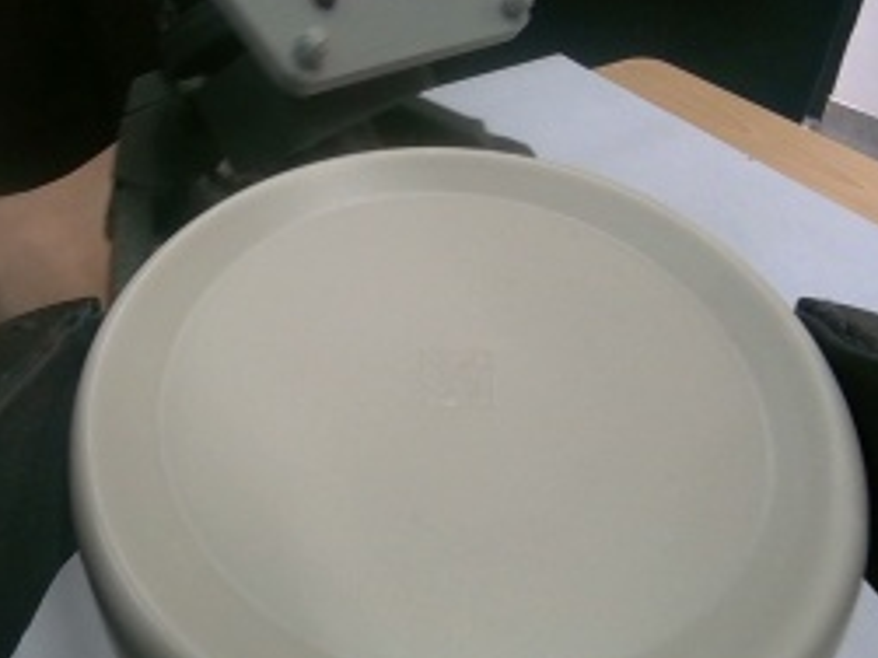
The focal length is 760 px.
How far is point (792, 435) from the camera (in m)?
0.072
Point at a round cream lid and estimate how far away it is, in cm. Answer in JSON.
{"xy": [466, 432], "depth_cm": 7.2}
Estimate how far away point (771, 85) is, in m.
1.398
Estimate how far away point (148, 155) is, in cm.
16.2
